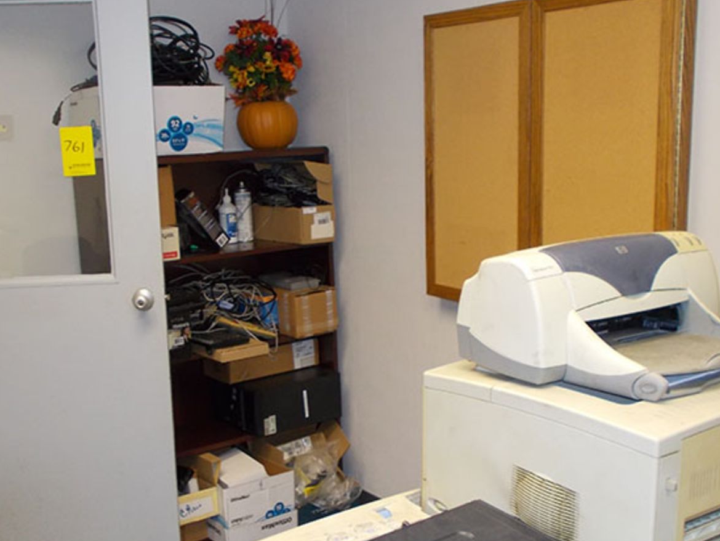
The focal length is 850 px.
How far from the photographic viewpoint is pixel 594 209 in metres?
2.35

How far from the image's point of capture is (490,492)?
134 centimetres

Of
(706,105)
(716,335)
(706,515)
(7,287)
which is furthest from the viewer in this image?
(7,287)

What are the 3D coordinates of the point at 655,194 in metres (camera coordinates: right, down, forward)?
(0.73, -0.19, 2.19)

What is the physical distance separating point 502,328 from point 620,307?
0.21 meters

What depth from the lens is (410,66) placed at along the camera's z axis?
9.66 feet

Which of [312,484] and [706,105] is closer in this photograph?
[706,105]

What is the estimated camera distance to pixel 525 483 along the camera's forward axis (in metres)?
1.28

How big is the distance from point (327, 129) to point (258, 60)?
0.40m

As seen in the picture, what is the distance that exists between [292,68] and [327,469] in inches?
61.0

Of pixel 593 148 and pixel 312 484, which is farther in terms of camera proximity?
pixel 312 484

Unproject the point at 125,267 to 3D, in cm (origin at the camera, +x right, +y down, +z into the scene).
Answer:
(-73, -1, 263)

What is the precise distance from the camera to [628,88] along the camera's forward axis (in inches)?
88.1

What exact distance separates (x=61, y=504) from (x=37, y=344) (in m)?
0.54

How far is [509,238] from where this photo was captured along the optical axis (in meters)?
2.62

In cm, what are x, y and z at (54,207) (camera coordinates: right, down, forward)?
(-99, -20, 271)

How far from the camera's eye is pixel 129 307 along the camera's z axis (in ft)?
8.72

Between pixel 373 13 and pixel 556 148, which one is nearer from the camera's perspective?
pixel 556 148

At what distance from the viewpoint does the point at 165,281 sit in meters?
3.15

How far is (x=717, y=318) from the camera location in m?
1.48

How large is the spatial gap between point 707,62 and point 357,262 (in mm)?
1512

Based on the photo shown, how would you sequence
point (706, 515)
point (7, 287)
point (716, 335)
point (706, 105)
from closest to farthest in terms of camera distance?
point (706, 515), point (716, 335), point (706, 105), point (7, 287)

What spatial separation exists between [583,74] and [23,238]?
1.77 meters
